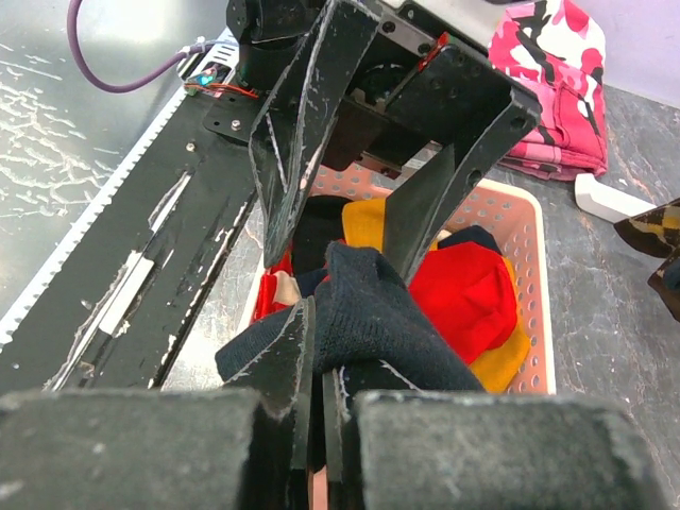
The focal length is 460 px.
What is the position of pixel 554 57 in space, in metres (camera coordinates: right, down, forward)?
(0.277, -0.256, 0.602)

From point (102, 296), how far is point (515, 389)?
329 mm

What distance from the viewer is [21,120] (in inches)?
17.23

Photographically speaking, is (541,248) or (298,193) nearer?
(298,193)

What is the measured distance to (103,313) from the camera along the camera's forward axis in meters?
0.357

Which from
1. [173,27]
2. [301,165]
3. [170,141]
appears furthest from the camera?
[173,27]

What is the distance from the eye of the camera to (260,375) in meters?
0.084

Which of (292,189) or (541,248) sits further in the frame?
(541,248)

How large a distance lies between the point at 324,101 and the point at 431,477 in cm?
18.7

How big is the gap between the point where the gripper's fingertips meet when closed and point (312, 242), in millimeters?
238

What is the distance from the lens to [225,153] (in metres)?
0.463

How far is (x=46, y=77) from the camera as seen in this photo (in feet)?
1.550

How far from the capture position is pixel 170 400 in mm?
34

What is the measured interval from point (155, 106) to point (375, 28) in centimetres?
36.8

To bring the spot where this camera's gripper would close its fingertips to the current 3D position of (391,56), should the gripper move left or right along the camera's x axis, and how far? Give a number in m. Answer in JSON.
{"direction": "right", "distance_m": 0.031}

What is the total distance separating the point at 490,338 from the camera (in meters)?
0.328

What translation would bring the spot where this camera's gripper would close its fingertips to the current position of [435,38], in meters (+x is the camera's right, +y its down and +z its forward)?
(0.049, -0.115, 0.059)

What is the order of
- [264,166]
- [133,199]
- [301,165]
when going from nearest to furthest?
[301,165]
[264,166]
[133,199]

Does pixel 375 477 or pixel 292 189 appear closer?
pixel 375 477

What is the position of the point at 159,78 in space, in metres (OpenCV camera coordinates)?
(-0.201, -0.197, 0.503)

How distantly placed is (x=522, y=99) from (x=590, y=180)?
33.9cm

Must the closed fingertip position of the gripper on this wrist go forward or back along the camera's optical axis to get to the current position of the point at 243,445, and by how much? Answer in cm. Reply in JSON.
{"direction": "back", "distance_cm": 11.7}

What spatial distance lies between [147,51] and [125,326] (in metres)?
0.338

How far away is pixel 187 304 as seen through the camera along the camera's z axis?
377 mm

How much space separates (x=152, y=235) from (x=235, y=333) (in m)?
0.118

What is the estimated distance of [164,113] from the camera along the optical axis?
476 mm

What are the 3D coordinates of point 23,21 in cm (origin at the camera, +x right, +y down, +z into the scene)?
(-36.1, -26.6, 50.8)
